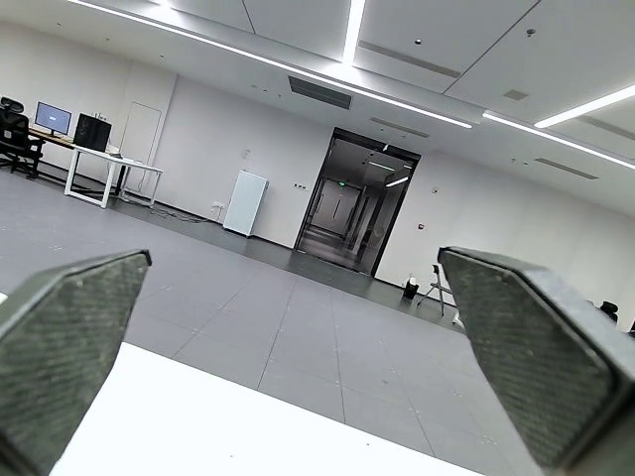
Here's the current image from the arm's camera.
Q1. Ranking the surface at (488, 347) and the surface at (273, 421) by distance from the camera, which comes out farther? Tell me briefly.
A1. The surface at (273, 421), it's more distant.

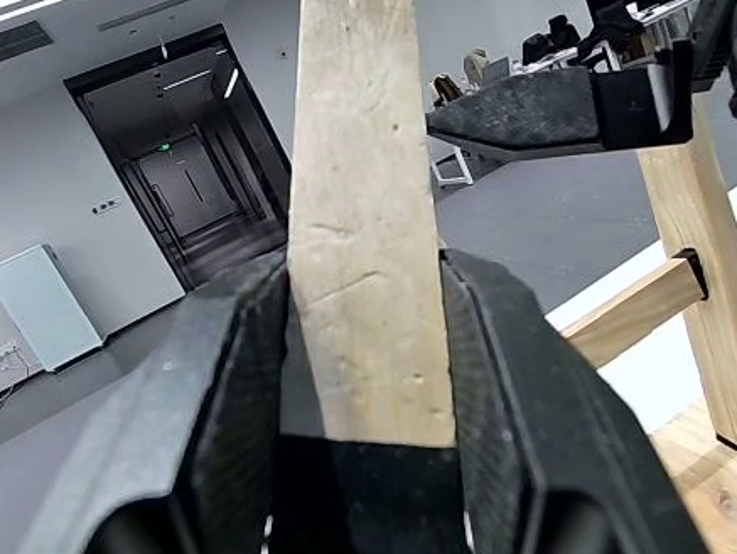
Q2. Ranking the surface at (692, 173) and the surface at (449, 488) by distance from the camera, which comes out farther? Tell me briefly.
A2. The surface at (692, 173), it's more distant.

